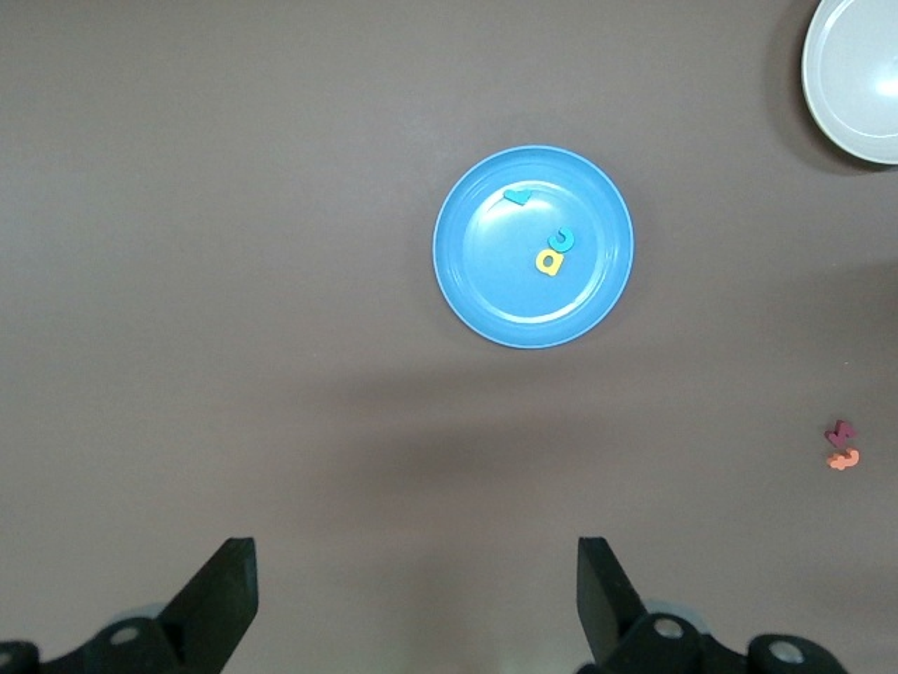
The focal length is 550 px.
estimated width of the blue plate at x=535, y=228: 0.196 meters
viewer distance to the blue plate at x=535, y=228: 0.547 meters
